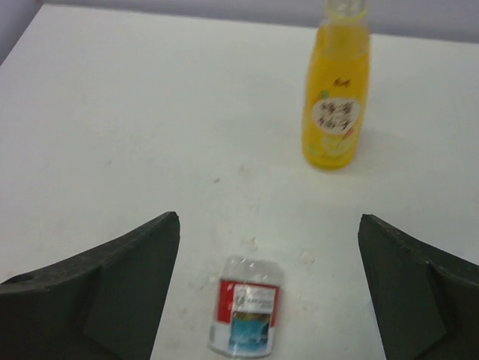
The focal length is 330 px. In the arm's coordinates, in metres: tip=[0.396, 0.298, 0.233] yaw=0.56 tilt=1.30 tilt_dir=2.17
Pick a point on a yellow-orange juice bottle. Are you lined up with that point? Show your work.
Yellow-orange juice bottle: at (340, 56)
Where the gripper would land if lowered vertically: (298, 282)
Error right in the picture ≈ 0.048 m
Error up in the picture ≈ 0.148 m
Picture right, in the arm's axes = (cos(yaw), sin(yaw)) = (cos(0.56), sin(0.56)) = (0.847, 0.531)
Picture up, in the arm's axes = (-sin(yaw), cos(yaw)) = (-0.531, 0.847)
Move = error right × picture right + error up × picture up = 0.048 × (0.847, 0.531) + 0.148 × (-0.531, 0.847) = (-0.038, 0.151) m
Target = tip + move = (0.396, 0.298) + (-0.038, 0.151) = (0.358, 0.449) m
Length of the move = √((-0.038)² + 0.151²) = 0.156 m
Lined up (within 0.02 m)? 0.156 ≥ 0.02, so no
